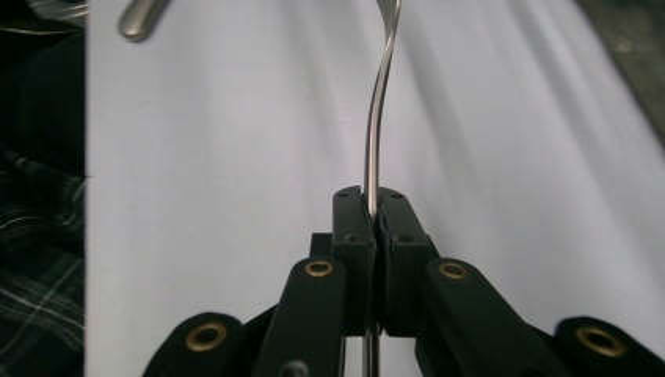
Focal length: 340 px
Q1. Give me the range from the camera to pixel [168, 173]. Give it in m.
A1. approximately 0.166 meters

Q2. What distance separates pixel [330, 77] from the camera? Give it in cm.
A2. approximately 17.5 centimeters

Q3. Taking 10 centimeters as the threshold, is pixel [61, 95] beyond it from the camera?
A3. yes

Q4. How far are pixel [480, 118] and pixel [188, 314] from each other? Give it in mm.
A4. approximately 159 millimeters

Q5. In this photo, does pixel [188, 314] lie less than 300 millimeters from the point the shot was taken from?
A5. yes

